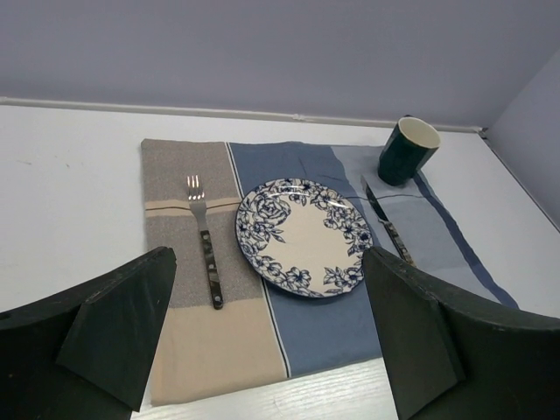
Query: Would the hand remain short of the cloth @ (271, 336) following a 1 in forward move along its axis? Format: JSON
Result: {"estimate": true}
